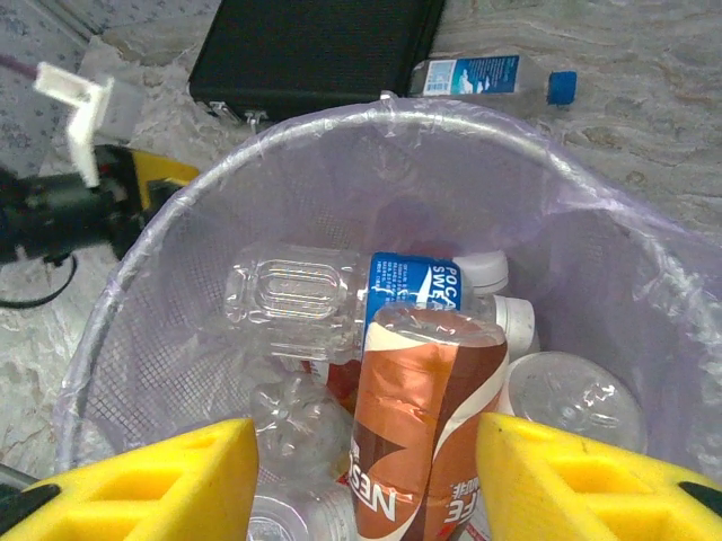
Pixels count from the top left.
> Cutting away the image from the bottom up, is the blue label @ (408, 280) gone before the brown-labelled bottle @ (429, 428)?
No
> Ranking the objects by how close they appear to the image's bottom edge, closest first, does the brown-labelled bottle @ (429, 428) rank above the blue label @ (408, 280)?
Yes
